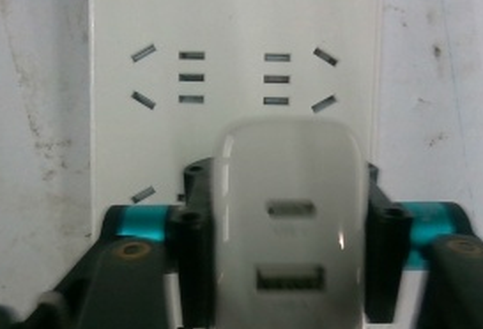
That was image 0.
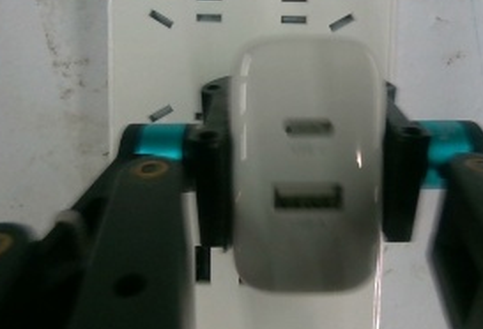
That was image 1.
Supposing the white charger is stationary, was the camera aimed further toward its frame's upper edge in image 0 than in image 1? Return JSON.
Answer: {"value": "yes"}
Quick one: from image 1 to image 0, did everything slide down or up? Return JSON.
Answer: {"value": "down"}
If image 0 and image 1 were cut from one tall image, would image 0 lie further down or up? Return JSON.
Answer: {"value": "up"}
